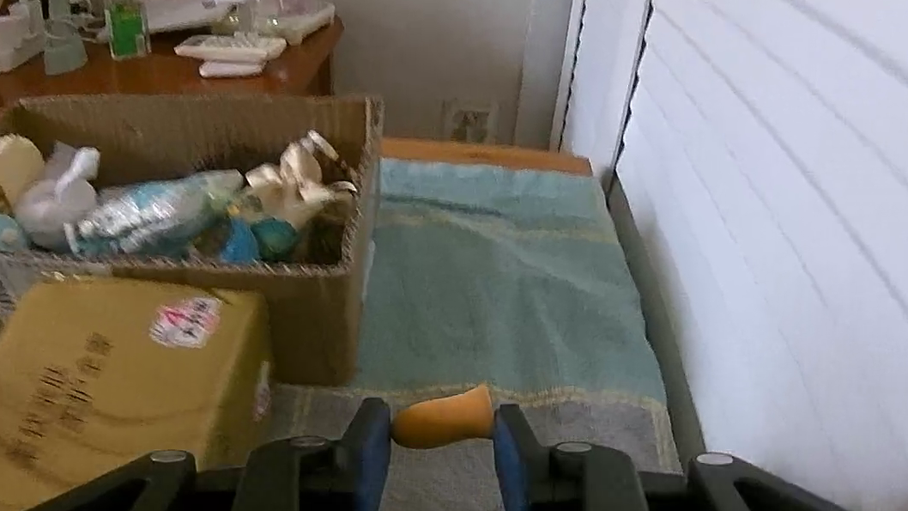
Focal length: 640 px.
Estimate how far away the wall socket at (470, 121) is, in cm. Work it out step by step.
Real size ≈ 8.8 cm
Edges: (442, 120), (497, 123)
Apparent size = √((497 - 442)² + (123 - 120)²) = 55 px
Depth = focal length × real size / apparent size = 640 × 8.8 / 55 = 102.4 cm
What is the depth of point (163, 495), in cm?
7.5
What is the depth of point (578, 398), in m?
0.255
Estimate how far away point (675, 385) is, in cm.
29.4
